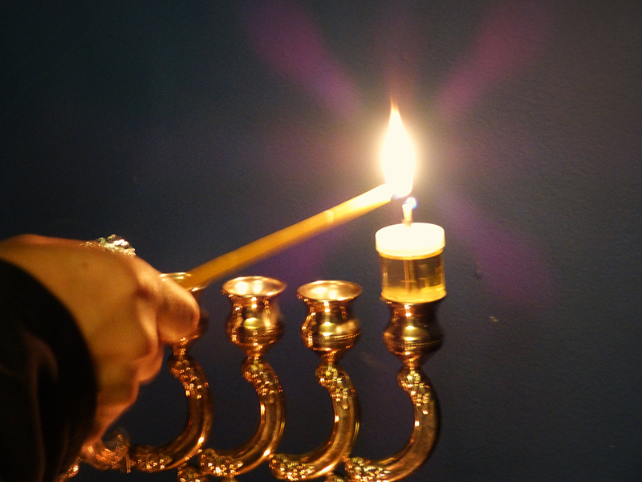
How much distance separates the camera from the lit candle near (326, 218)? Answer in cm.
About 38.2 cm.
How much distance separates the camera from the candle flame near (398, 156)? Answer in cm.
About 43.2 cm.
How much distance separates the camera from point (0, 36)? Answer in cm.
About 56.0 cm.
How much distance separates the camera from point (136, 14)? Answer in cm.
About 53.3 cm.
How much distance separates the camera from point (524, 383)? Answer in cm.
About 49.6 cm.
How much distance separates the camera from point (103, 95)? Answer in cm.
About 54.7 cm.
